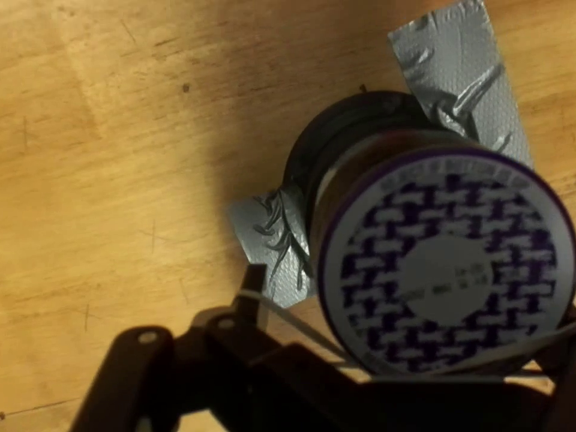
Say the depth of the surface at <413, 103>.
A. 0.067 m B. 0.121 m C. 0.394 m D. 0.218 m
D
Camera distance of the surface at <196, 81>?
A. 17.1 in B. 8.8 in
B
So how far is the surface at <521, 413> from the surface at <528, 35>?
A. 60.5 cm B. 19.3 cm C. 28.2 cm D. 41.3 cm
B
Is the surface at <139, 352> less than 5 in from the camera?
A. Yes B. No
A
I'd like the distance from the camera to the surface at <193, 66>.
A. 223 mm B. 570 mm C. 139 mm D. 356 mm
A
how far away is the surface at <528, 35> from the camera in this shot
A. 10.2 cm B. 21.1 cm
B
